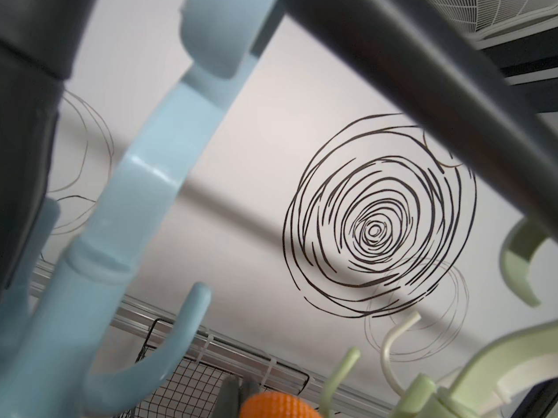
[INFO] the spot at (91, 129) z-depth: 13.3 inches
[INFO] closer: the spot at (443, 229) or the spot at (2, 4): the spot at (2, 4)
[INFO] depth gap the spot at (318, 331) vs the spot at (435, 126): 16.6 inches
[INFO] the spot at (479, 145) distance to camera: 3.3 inches
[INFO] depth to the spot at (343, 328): 20.2 inches
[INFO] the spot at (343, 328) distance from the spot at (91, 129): 18.7 inches
